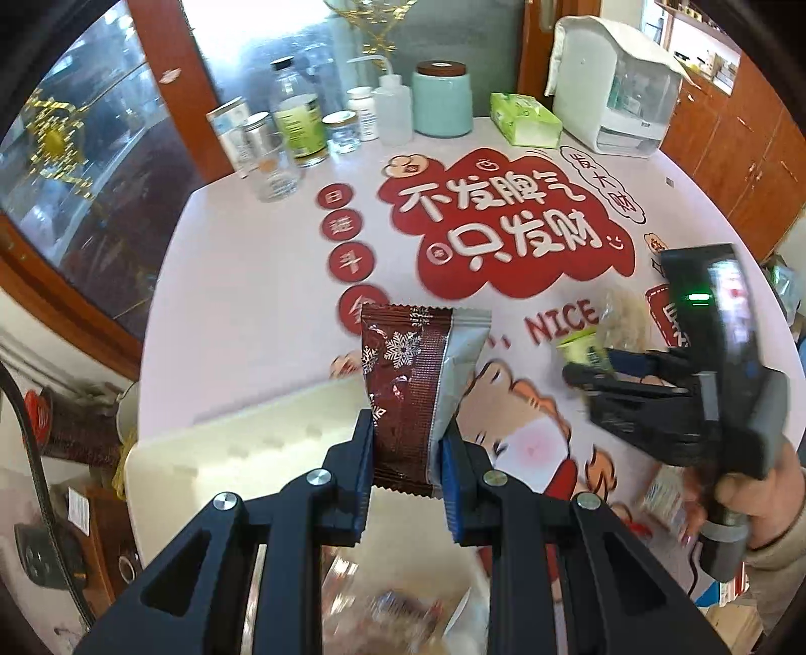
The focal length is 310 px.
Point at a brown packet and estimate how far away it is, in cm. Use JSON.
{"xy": [418, 353], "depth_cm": 11.0}
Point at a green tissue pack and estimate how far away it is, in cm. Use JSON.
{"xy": [522, 119], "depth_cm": 39.3}
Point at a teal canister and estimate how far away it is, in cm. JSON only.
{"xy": [441, 85], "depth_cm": 36.3}
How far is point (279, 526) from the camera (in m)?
0.058
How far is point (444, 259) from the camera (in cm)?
32.9
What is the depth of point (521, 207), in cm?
36.3
